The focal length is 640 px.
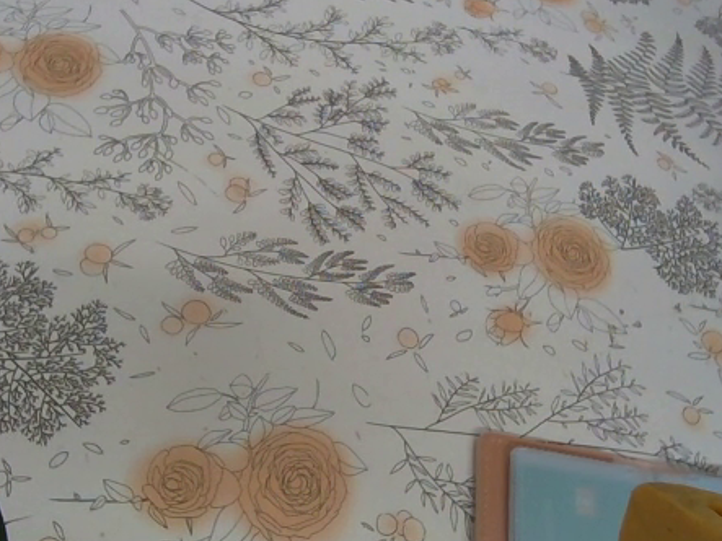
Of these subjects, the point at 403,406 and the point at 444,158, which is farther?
the point at 444,158

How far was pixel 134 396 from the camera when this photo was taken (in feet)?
0.776

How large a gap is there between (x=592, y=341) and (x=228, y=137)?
0.630ft

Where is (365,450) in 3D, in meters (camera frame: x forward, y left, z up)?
(0.252, -0.002, -0.071)

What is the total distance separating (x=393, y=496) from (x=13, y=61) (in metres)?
0.258

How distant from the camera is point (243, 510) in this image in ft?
0.753

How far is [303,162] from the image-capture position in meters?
0.304

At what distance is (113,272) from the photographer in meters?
0.256

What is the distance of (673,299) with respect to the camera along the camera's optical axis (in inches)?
12.78

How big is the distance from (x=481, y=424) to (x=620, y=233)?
0.131 meters

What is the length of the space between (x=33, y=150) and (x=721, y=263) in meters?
0.338

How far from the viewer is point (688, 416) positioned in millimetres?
297

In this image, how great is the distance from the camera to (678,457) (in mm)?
287

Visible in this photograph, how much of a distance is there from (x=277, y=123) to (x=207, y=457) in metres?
0.161

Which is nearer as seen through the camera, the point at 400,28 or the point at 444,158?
the point at 444,158

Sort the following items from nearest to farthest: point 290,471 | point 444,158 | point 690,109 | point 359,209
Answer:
point 290,471 → point 359,209 → point 444,158 → point 690,109

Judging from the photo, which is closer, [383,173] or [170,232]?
[170,232]

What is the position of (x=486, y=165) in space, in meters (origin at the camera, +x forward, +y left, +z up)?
(0.332, -0.062, 0.053)

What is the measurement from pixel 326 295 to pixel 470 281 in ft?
0.224

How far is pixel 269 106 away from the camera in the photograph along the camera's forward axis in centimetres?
31.4

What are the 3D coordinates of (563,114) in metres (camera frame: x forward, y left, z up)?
(0.362, -0.109, 0.085)

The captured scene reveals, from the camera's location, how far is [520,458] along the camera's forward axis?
25.5cm

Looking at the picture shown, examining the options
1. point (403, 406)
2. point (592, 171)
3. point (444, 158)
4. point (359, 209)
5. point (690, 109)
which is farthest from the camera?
point (690, 109)
